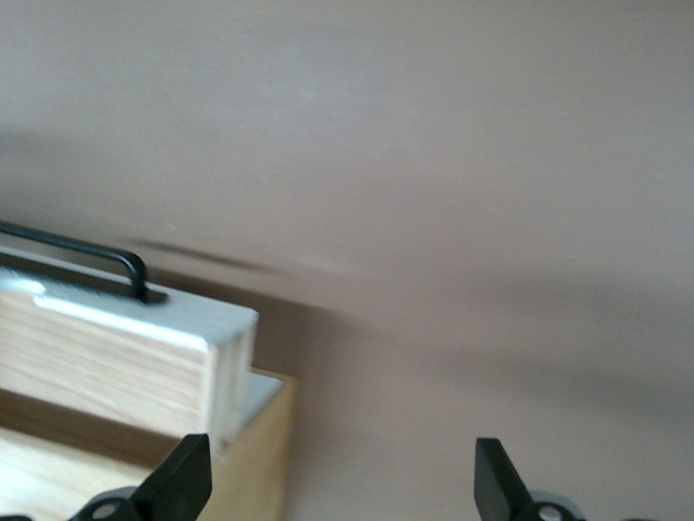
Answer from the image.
Give the along-axis distance from the fingertip plane to the handle. In centimeters, please. Answer in JSON. -> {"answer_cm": 19.3}
To get the handle straight ahead of the gripper, up or down in its camera view? Answer in JSON. -> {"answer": "up"}
teleop check: sideways distance from claw to the handle? In centimeters, please. Answer in JSON. Use signs: + is left. -> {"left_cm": 17.4}
